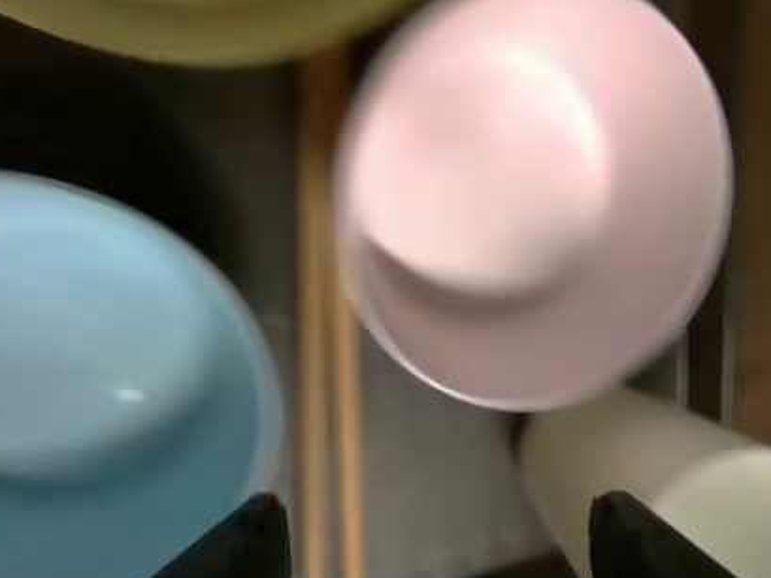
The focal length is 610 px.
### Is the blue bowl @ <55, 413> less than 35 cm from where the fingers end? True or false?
True.

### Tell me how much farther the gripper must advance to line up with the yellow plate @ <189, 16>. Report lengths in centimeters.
That'd be 10.5 cm.

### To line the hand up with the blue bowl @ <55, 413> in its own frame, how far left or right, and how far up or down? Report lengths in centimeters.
Move the gripper 11.5 cm left and 3.8 cm down.

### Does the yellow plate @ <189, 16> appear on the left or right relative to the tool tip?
Left, no doubt.

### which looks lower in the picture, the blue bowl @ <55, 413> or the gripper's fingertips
The gripper's fingertips are lower in the picture.

